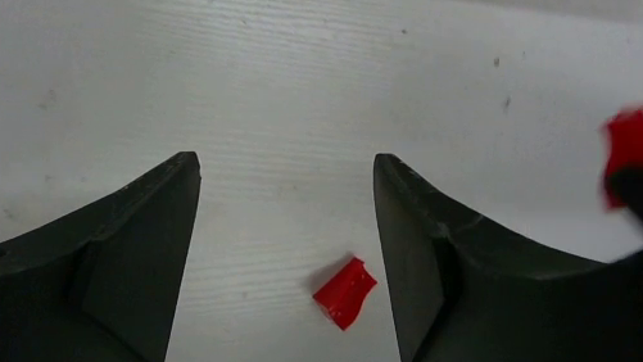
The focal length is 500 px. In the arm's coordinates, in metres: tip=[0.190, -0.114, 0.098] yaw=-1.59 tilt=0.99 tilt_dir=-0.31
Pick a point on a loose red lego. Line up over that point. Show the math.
Loose red lego: pixel (343, 289)
Going straight down, the gripper lands at: (218, 148)
Gap right in the image ≈ 0.063 m
Gap up in the image ≈ -0.074 m
Image right, in the arm's axes = (cos(yaw), sin(yaw)) = (cos(-1.59), sin(-1.59)) = (-0.019, -1.000)
Image up, in the arm's axes = (-sin(yaw), cos(yaw)) = (1.000, -0.019)
Move = gap right × image right + gap up × image up = 0.063 × (-0.019, -1.000) + (-0.074) × (1.000, -0.019) = (-0.075, -0.062) m
New position = tip + move = (0.190, -0.114) + (-0.075, -0.062) = (0.115, -0.176) m
Distance to move = √((-0.075)² + (-0.062)²) = 0.097 m
Lined up before moving (within 0.02 m)? 0.097 ≥ 0.02, so no
